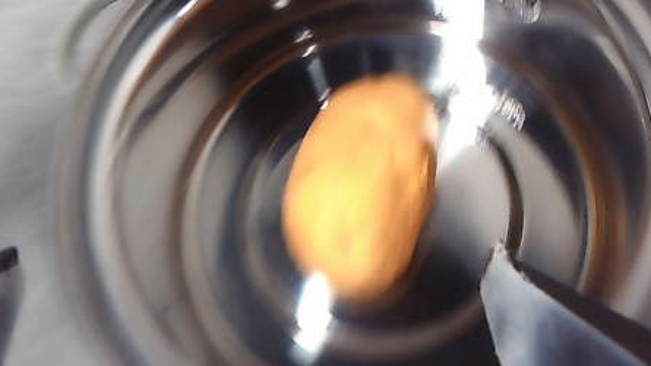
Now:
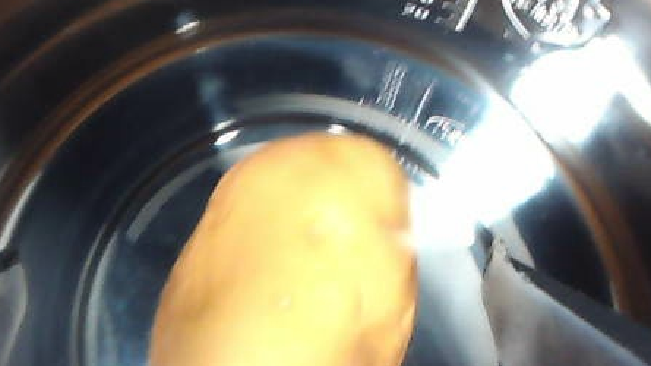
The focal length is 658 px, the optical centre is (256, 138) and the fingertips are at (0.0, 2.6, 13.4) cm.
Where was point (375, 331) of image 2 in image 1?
[402, 177]
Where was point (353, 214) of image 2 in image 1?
[389, 118]
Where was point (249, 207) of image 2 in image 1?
[334, 119]
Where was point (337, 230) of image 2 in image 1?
[380, 126]
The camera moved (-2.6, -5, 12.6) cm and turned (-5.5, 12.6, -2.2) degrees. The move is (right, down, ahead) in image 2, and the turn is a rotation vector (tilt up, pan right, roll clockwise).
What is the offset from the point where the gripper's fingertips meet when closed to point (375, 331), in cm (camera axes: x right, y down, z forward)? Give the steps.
Same point in image 1: (402, 177)
Lens distortion: small
Without the rotation = (402, 177) rotated by (5.5, -12.6, 2.2) degrees = (254, 116)
Parallax in y = 116 - 331 = -215 px
Pixels from centre = 116 - 138 = -22 px
Depth = (focal length × move down - pixels from centre × move ahead) / parallax = (658 × (-5) - (-22) × 12.6) / (-215) = (-3290 - (-277.2)) / (-215) = -3012.8 / (-215) = 14.0 cm
Right of the camera = (x - centre x) × depth / focal length = (375 - 256) × 14.0 / 658 = 2.5 cm
Down from the camera = (y - centre y) × depth / focal length = (331 - 138) × 14.0 / 658 = 4.1 cm
From the fingertips = (right, down, depth) - fingertips = (2.5, 4.1, 14.0) - (0.0, 2.6, 13.4) = (2.5, 1.5, 0.6) cm
If I closed now, would that point be between the fingertips? maybe
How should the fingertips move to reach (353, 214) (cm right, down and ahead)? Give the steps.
Same point in image 1: (389, 118)
Lens distortion: small
Without the rotation = (389, 118) rotated by (5.5, -12.6, 2.2) degrees = (245, 58)
Parallax in y = 58 - 214 = -156 px
Pixels from centre = 58 - 138 = -80 px
Depth = (focal length × move down - pixels from centre × move ahead) / parallax = (658 × (-5) - (-80) × 12.6) / (-156) = (-3290 - (-1008)) / (-156) = -2282 / (-156) = 14.6 cm
Right of the camera = (x - centre x) × depth / focal length = (353 - 256) × 14.6 / 658 = 2.2 cm
Down from the camera = (y - centre y) × depth / focal length = (214 - 138) × 14.6 / 658 = 1.7 cm
From the fingertips = (right, down, depth) - fingertips = (2.2, 1.7, 14.6) - (0.0, 2.6, 13.4) = (2.2, -0.9, 1.2) cm
If I closed now, would that point be between the fingertips? maybe
